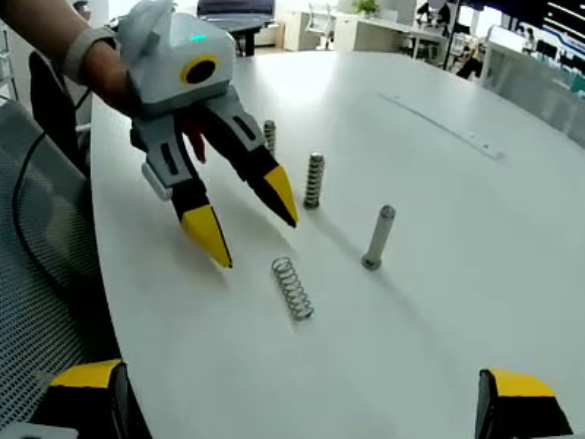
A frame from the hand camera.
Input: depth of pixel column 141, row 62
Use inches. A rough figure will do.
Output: 7in.
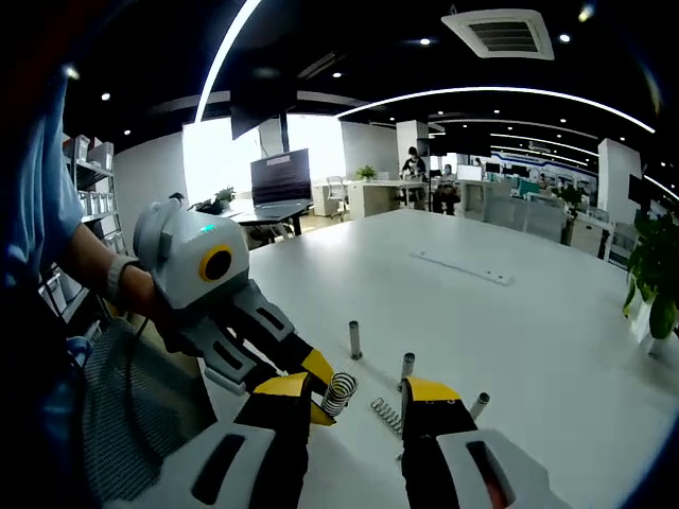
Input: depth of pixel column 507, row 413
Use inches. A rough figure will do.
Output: 7in.
